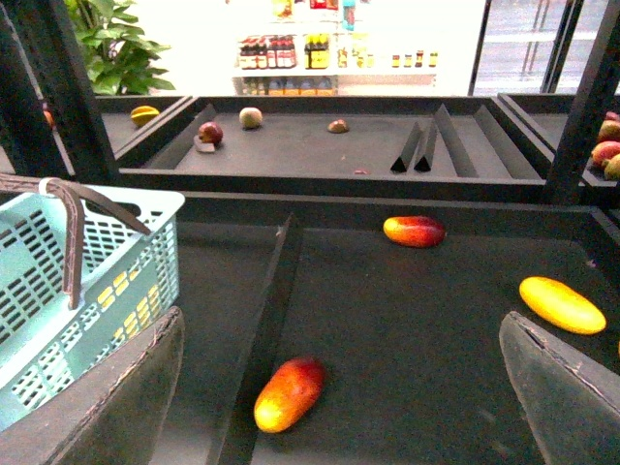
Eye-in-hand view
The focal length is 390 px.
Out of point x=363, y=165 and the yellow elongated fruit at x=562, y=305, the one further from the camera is point x=363, y=165.
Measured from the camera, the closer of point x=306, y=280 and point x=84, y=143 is point x=306, y=280.
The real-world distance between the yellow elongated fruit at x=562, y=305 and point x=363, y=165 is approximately 715 millimeters.
